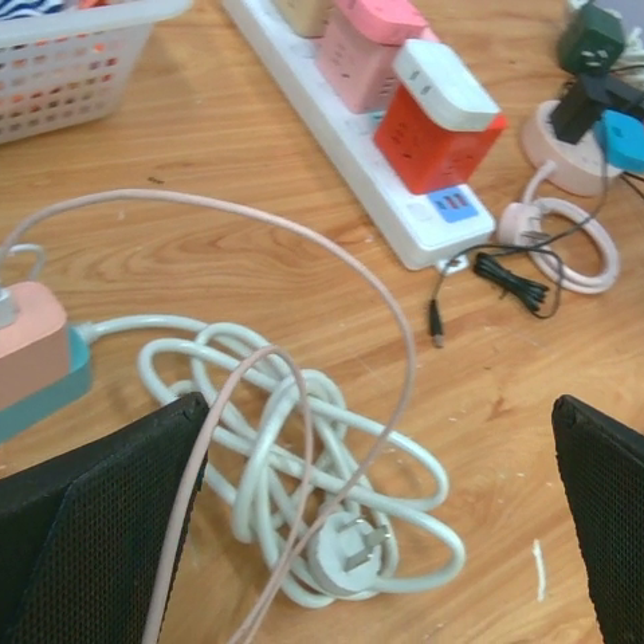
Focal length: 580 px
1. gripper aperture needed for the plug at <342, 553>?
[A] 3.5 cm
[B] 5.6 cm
[A]
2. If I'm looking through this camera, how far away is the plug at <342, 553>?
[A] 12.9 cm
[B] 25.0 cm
[B]
